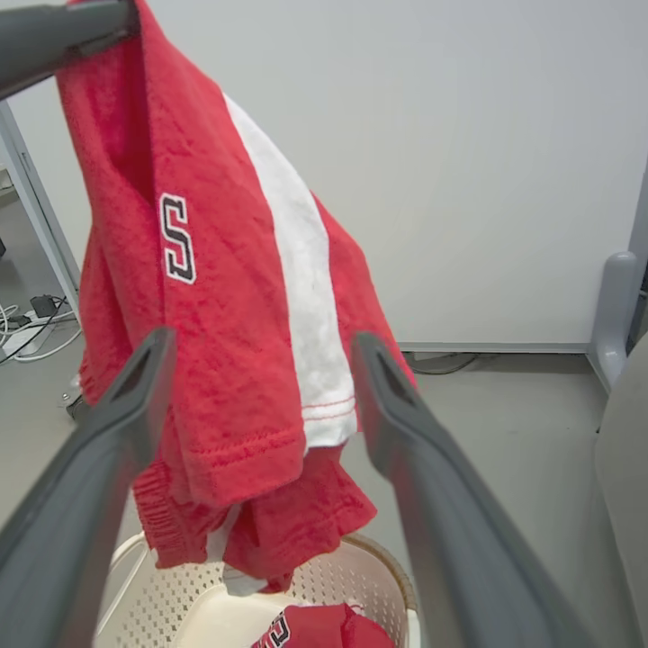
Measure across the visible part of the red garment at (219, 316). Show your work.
True size ≈ 21.3 cm
Opposite edges: (103, 52), (324, 553)
Size in the image = √((324 - 103)² + (553 - 52)²) = 548 px
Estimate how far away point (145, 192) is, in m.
0.14
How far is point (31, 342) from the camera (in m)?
1.24
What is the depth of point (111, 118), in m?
0.13
